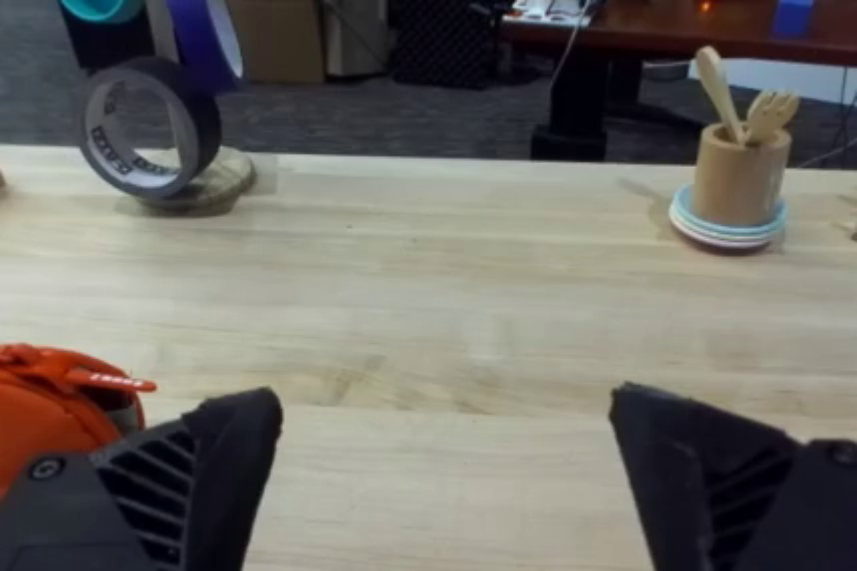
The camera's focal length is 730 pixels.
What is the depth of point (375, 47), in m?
3.155
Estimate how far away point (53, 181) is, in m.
0.612
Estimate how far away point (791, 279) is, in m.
0.497
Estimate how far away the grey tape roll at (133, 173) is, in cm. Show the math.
Real size: about 9.8 cm
Opposite edges: (100, 174), (188, 80)
Size in the image = sqrt((188 - 100)^2 + (174 - 80)^2) = 129 px
Distance = focal length * real size / size in the image = 730 * 9.8 / 129 = 55.5 cm
